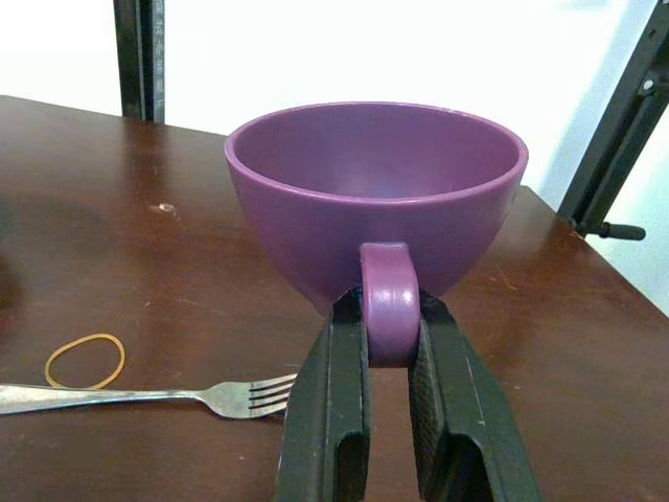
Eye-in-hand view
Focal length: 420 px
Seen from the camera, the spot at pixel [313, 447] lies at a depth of 2.5 inches.
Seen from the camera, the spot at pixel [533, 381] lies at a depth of 12.5 inches.
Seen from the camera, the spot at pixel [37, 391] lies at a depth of 9.2 inches.
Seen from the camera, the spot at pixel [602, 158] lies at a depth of 26.5 inches.
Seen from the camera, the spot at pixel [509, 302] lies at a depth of 15.4 inches.
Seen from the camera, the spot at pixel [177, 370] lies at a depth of 10.6 inches.
